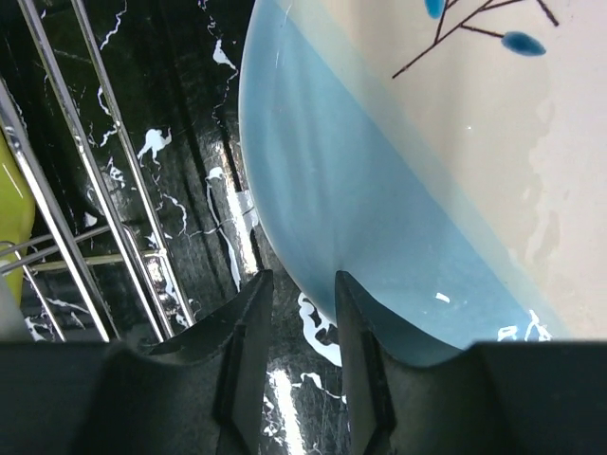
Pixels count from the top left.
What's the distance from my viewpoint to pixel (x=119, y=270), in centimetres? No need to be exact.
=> ~19 cm.
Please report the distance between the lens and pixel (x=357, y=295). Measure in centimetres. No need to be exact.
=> ~11 cm.
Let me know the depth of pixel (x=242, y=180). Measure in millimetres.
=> ~161 mm.
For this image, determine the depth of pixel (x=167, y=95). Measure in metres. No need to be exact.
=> ~0.15 m.
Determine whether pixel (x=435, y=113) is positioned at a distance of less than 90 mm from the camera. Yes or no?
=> No.
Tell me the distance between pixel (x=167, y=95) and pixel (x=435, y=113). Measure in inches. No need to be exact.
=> ~4 in.
